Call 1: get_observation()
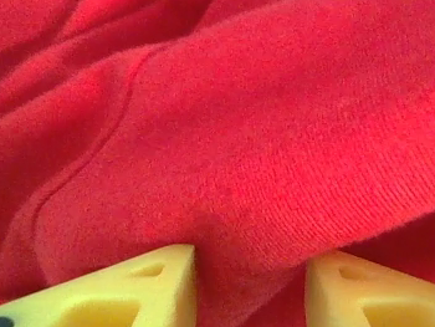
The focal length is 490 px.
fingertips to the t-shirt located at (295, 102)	8 millimeters right; 31 millimeters up; 11 millimeters forward.
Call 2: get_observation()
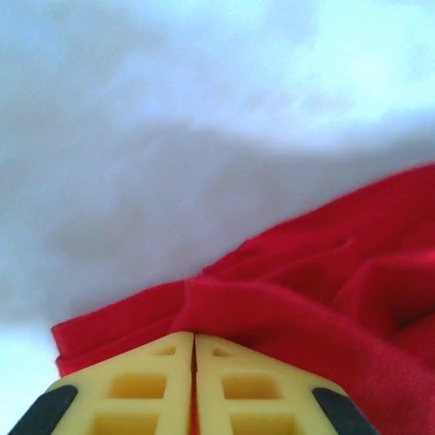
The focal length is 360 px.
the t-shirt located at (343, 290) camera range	116 millimeters.
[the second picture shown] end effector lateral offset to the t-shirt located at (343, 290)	48 millimeters right.
